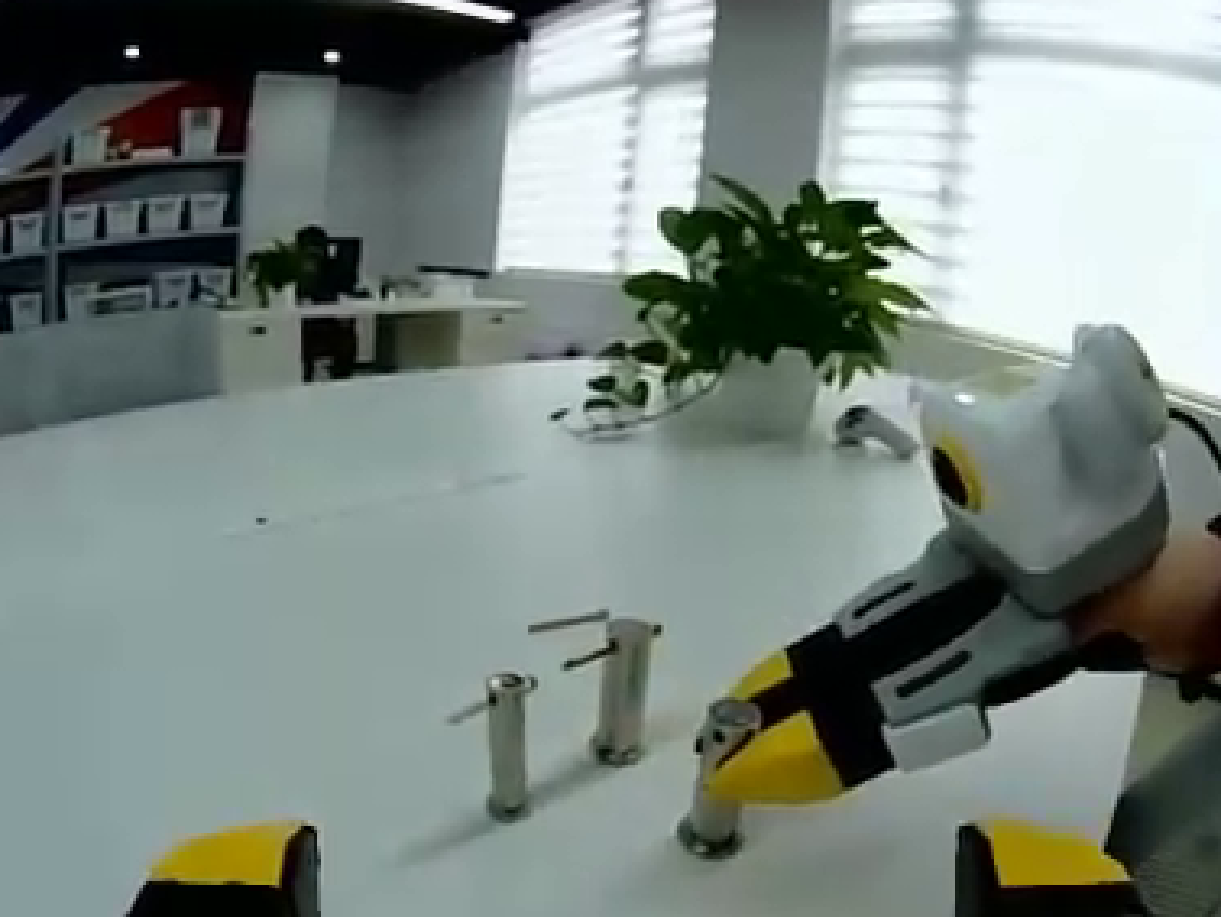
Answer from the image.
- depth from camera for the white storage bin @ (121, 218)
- 138.8 inches
